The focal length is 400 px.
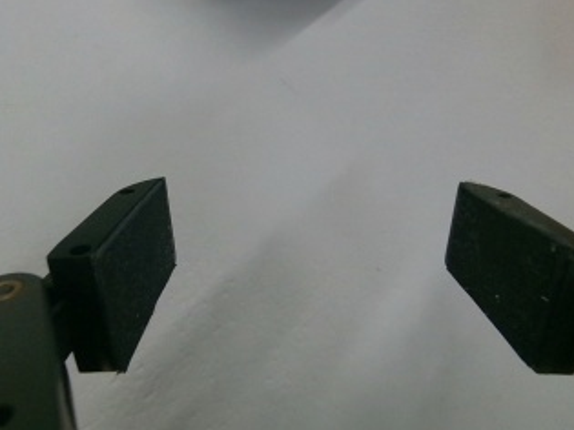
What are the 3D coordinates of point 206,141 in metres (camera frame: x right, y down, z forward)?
(-0.034, -0.031, 0.169)

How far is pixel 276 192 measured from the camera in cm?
16.0

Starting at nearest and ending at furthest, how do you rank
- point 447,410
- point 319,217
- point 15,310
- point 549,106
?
point 15,310
point 447,410
point 319,217
point 549,106

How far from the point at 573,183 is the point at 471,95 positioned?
0.056 metres

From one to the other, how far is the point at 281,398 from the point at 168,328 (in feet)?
0.152

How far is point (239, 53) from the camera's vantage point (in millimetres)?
185

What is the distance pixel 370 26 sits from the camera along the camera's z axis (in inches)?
7.56

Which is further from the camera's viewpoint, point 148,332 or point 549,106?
point 549,106

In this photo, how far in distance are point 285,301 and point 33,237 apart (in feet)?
0.330

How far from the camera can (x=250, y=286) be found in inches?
5.76

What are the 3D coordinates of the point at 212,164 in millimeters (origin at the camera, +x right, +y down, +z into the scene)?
(-31, -21, 165)

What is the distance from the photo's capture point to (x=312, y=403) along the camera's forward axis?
0.132 metres

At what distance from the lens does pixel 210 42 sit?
18.7cm

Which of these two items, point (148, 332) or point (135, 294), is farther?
point (148, 332)

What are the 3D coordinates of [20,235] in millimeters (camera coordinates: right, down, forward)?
(-104, 8, 152)

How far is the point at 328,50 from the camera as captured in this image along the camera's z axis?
18.7 cm

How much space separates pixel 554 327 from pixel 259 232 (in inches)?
3.98

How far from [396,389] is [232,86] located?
140 mm

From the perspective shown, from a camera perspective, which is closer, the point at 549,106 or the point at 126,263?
the point at 126,263

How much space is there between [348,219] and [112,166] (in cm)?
10.0

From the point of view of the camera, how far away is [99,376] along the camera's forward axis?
0.440 feet

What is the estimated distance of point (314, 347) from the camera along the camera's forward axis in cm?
13.9

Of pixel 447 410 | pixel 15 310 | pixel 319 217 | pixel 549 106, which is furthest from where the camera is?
pixel 549 106
